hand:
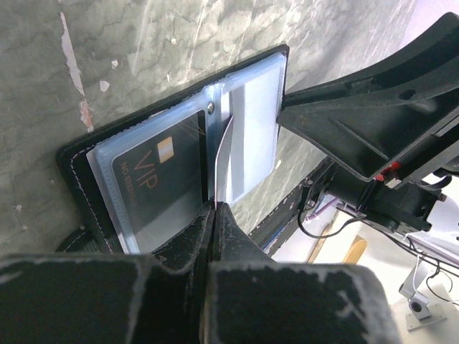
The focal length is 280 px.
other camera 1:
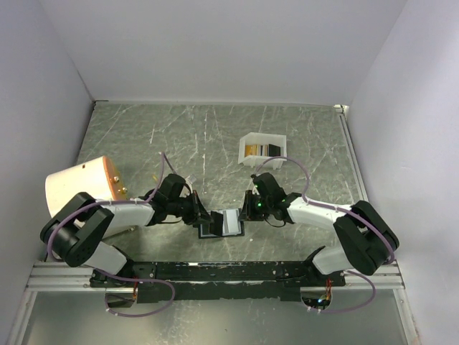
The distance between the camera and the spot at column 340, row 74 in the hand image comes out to 31.2 centimetres.
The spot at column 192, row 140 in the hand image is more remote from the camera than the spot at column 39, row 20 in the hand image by 6.4 centimetres.
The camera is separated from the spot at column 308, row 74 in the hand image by 24.2 centimetres.
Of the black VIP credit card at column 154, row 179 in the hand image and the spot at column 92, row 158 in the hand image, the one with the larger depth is the black VIP credit card at column 154, row 179 in the hand image.
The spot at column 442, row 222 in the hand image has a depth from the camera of 36.9 centimetres.
